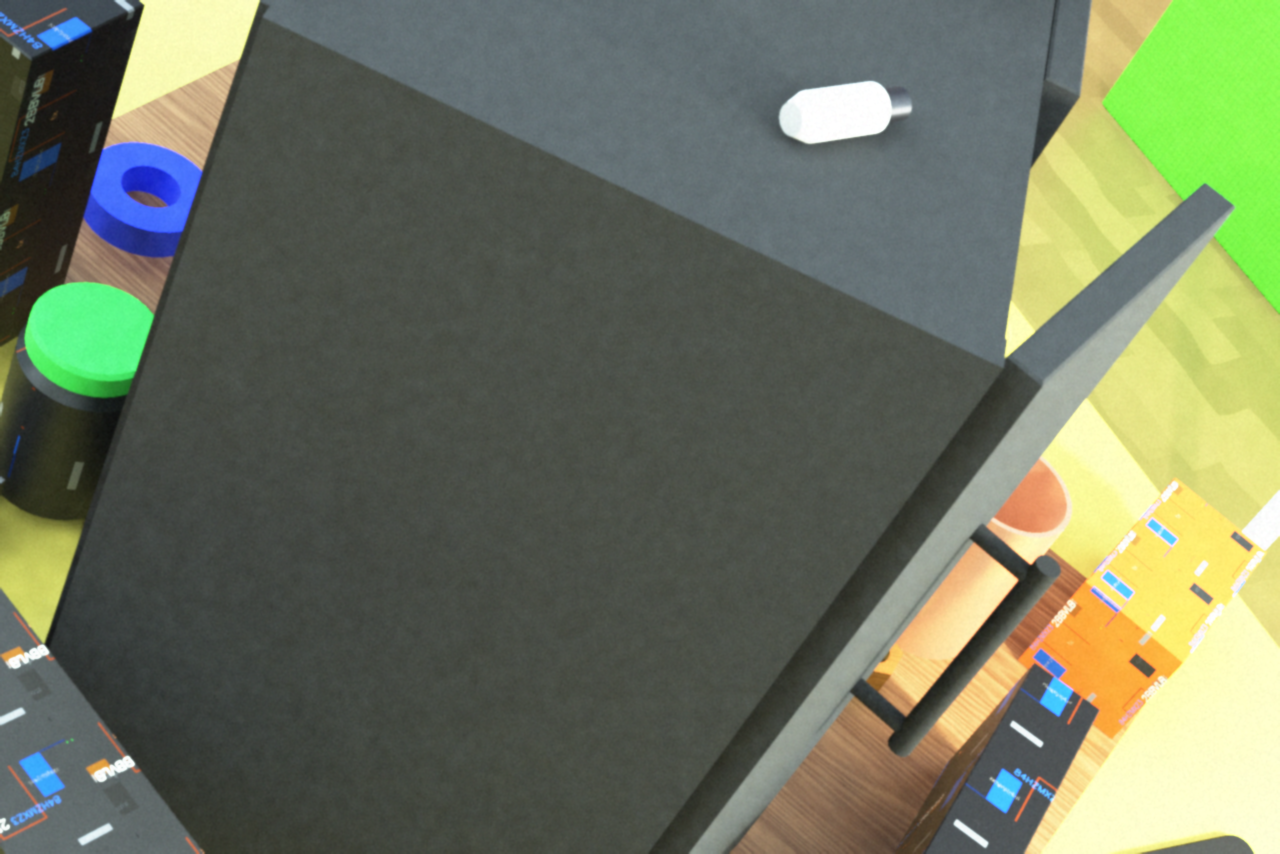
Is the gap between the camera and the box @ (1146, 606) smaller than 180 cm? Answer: Yes
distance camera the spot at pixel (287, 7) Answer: 63.3 cm
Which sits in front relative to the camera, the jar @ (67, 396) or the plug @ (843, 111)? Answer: The plug
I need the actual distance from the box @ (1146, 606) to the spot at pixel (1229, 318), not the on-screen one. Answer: 155.7 cm
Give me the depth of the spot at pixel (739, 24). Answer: 71.9 cm
